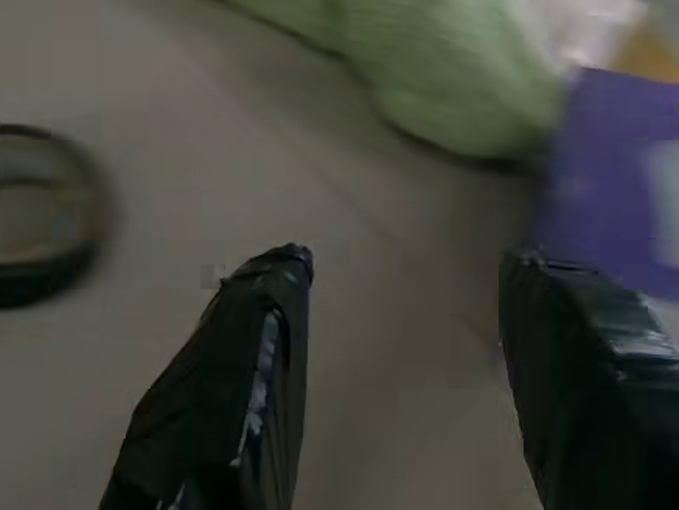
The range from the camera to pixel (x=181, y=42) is 24.0 centimeters.
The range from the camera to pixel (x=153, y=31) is 23.8 centimeters.
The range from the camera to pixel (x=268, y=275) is 8.3 centimeters.
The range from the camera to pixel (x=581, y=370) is 6.7 centimeters.
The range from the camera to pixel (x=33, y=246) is 16.6 centimeters.
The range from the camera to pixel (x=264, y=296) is 7.6 centimeters.
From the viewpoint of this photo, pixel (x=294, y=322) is 8.1 centimeters away.
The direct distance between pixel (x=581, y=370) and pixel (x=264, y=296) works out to 3.7 centimeters.
